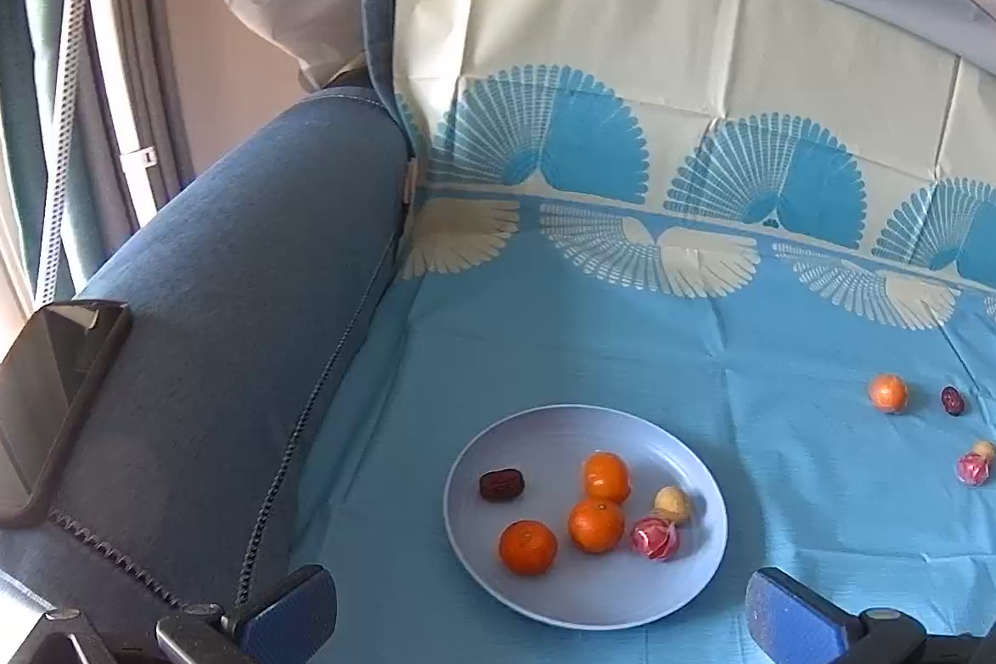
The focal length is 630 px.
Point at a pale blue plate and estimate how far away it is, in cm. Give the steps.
Location: (617, 589)
Opposite edges: (445, 517), (726, 517)
Apparent size = 726 - 445 = 281 px
True size: about 19.9 cm
Distance from the camera = focal length * true size / apparent size = 630 * 19.9 / 281 = 44.6 cm
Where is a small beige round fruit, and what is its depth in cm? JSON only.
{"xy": [670, 502], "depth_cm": 44.5}
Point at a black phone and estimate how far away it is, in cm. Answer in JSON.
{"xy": [4, 463], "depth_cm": 23.1}
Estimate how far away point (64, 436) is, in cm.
25.5
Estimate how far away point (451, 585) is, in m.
0.399
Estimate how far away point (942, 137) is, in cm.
66.2
